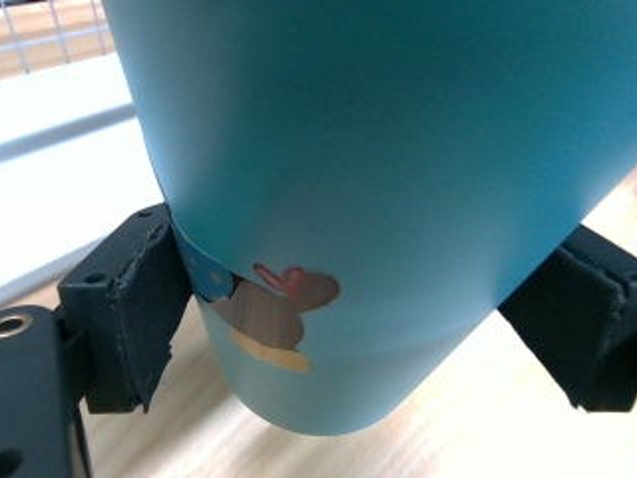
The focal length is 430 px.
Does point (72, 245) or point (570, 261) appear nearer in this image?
point (570, 261)

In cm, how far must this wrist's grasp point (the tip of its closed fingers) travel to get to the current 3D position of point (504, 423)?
11.6

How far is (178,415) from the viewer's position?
0.158m

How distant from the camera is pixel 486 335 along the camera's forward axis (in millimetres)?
202

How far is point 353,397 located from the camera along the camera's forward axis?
0.303 feet

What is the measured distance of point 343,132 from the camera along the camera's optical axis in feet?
0.141

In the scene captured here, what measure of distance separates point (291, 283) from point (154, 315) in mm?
36

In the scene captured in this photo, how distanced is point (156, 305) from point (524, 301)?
0.077 metres

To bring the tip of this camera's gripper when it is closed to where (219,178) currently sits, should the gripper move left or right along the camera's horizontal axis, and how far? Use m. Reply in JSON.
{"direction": "left", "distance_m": 0.021}

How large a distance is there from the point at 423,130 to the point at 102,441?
15.9 centimetres

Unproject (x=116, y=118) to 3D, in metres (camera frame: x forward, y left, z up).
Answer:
(0.252, 0.119, 0.071)

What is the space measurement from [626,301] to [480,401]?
0.124 meters

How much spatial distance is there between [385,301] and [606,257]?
4.4 cm

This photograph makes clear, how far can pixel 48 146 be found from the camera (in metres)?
0.227

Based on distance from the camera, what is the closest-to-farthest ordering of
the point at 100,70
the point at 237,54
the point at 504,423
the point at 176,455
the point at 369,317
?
the point at 237,54, the point at 369,317, the point at 176,455, the point at 504,423, the point at 100,70

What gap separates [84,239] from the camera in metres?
0.191

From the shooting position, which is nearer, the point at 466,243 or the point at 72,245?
the point at 466,243

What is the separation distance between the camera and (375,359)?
0.260ft

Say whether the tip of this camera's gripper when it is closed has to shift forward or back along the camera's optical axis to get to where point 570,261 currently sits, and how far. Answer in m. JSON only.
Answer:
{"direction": "back", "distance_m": 0.031}

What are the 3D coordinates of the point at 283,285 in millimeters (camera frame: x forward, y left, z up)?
(64, 5, -7)

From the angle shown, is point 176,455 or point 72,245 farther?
point 72,245

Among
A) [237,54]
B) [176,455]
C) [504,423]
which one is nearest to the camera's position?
[237,54]

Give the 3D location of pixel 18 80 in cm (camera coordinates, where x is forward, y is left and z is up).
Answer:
(26.5, 18.7, 9.9)

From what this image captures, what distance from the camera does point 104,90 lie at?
0.882 feet

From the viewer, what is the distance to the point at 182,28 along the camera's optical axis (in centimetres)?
4.1

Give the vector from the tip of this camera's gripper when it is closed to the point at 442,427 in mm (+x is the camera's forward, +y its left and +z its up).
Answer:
(58, -40, -72)

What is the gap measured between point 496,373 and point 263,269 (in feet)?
0.530
